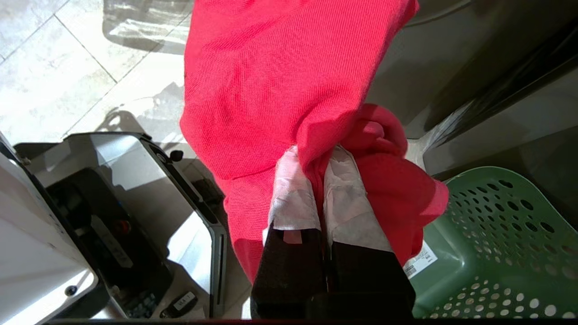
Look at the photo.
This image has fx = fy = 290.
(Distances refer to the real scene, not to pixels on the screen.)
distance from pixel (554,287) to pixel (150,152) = 0.73 metres
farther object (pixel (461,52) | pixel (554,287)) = pixel (554,287)
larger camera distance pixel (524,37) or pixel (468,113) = pixel (468,113)
